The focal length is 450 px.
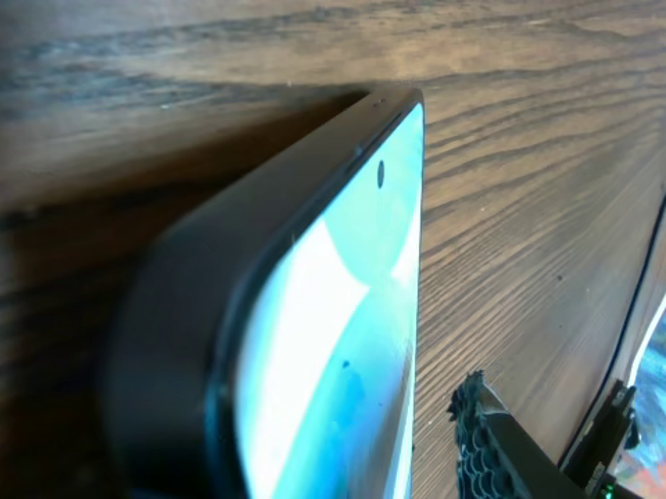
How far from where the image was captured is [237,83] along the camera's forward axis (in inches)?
2.58

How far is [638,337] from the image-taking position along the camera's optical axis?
1.574 feet

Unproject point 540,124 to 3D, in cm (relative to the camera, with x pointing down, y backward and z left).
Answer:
(-4.0, -13.7, -6.6)

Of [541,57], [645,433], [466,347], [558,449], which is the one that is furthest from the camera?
[645,433]

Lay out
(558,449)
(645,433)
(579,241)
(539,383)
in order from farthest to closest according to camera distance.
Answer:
(645,433)
(558,449)
(539,383)
(579,241)

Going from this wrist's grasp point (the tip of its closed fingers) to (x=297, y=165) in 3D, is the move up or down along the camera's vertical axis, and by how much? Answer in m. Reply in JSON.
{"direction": "up", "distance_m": 0.046}

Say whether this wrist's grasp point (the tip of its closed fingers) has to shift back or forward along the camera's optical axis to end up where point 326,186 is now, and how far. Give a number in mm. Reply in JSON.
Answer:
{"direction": "back", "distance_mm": 36}

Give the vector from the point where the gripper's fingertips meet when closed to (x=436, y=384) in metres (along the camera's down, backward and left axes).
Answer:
(0.009, -0.047, -0.026)

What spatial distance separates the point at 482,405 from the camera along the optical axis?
0.078 m

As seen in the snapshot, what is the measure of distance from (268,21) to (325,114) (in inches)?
0.68

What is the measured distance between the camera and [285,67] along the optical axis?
70 mm

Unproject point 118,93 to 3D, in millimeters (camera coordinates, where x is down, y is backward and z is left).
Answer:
(-19, -56, 25)

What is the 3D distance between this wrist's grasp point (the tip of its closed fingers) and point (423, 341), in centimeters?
3.9

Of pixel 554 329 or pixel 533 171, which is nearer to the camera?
pixel 533 171

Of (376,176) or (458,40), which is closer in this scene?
(376,176)

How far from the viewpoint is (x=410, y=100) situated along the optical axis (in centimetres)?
8.4

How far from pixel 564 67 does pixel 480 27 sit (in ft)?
0.181

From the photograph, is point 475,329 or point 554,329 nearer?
point 475,329

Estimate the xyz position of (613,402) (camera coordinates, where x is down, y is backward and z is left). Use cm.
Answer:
(16.3, -45.0, -29.8)

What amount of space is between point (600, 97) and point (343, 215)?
15.7cm

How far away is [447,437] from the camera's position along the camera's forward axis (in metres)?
0.163

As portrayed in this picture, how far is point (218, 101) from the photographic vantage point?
0.212 feet

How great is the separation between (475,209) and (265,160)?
7.3 centimetres

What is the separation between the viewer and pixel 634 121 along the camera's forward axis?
0.212 meters

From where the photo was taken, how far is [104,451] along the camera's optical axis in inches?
2.71

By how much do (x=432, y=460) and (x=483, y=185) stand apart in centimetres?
10.2

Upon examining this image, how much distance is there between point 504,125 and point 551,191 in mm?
54
